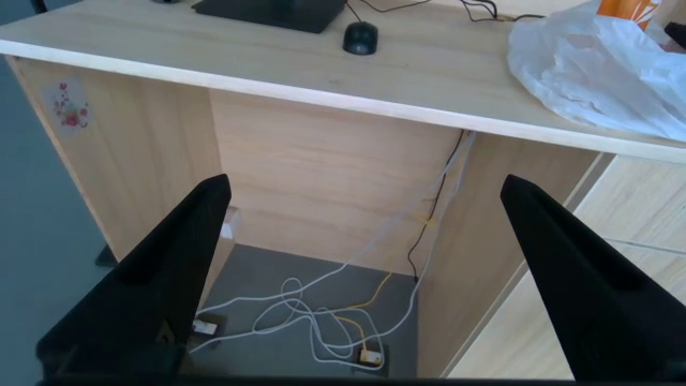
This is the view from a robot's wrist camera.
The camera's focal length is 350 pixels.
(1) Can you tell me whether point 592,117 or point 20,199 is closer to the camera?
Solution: Pretty sure it's point 592,117.
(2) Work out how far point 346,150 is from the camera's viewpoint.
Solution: 40.2 inches, roughly.
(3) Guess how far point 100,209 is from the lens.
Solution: About 25.8 inches from the camera.
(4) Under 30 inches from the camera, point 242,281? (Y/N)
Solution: N
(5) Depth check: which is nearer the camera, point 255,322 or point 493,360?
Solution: Point 493,360 is nearer the lens.
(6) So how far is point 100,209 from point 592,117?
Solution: Close to 31.2 inches.
